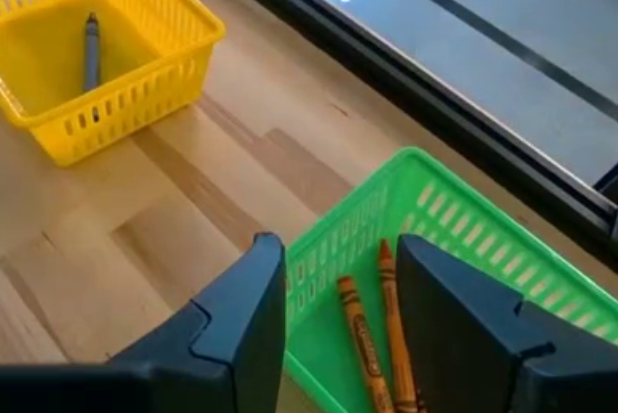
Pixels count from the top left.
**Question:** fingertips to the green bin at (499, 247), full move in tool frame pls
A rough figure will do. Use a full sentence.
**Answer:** Measured from the fingertips in the gripper's frame, the green bin at (499, 247) lies 0.08 meters to the right, 0.06 meters down and 0.11 meters forward.

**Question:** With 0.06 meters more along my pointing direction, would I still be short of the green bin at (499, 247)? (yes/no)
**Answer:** Yes.

